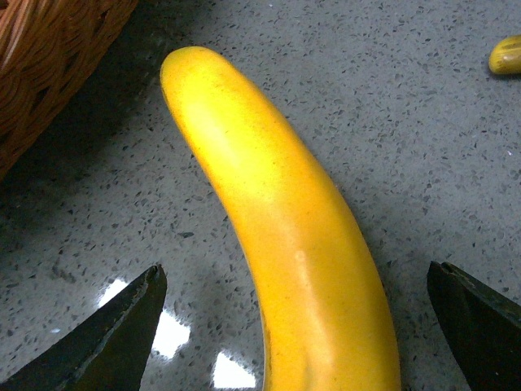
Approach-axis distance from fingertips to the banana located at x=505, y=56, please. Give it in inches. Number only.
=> 3.2
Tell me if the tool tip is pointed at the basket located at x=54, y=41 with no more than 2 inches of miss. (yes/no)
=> no
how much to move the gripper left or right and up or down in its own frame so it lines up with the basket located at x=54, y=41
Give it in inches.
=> left: 3.3, then up: 2.4
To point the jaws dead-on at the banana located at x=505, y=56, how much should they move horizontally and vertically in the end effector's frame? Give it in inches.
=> right: 4.0, then up: 2.1
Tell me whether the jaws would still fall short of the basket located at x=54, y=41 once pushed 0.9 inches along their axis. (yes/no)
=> yes
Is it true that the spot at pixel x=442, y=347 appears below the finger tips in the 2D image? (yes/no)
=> yes
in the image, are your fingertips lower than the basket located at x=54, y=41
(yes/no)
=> yes
